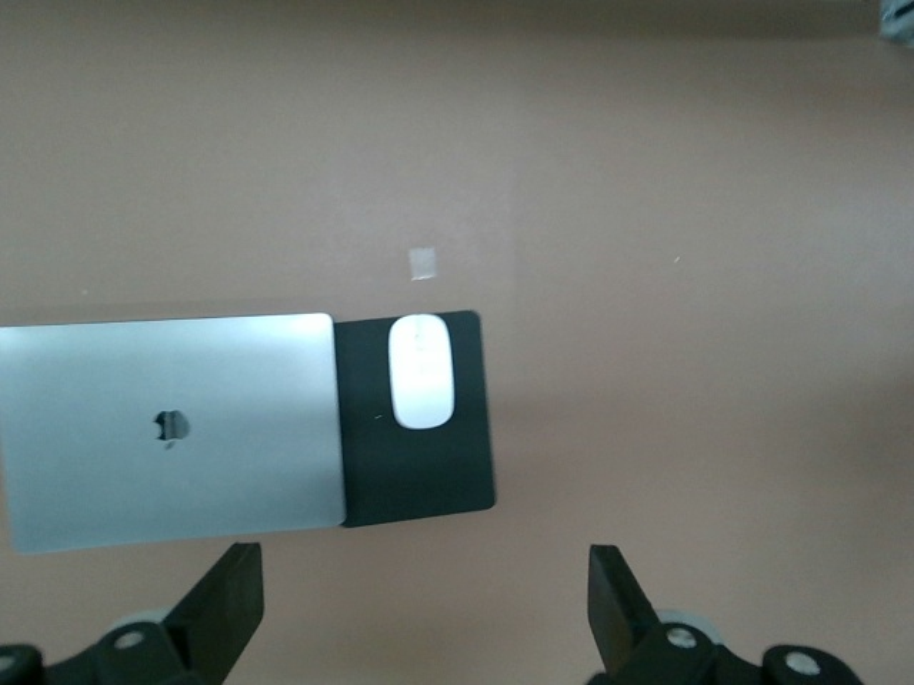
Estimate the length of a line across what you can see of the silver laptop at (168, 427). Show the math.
Physical size ≈ 20.7 cm
Opposite edges: (162, 321), (176, 537)
Size in the image = √((176 − 162)² + (537 − 321)²) = 216 px
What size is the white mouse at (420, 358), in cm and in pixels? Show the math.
Physical size ≈ 11.5 cm
Opposite edges: (418, 314), (424, 428)
Size in the image = √((424 − 418)² + (428 − 314)²) = 114 px
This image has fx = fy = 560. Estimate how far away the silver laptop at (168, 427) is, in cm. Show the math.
Distance from the camera = focal length × physical size ÷ size in the image = 560 × 20.7 ÷ 216 = 53.7 cm
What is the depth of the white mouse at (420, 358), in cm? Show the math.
Distance from the camera = focal length × physical size ÷ size in the image = 560 × 11.5 ÷ 114 = 56.5 cm
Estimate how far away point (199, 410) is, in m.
0.520
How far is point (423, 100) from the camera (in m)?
0.538
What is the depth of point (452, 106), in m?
0.542
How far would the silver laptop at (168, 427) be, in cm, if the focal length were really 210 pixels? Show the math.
Distance from the camera = focal length × physical size ÷ size in the image = 210 × 20.7 ÷ 216 = 20.1 cm
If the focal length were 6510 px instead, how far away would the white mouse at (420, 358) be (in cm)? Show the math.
Distance from the camera = focal length × physical size ÷ size in the image = 6510 × 11.5 ÷ 114 = 656.7 cm
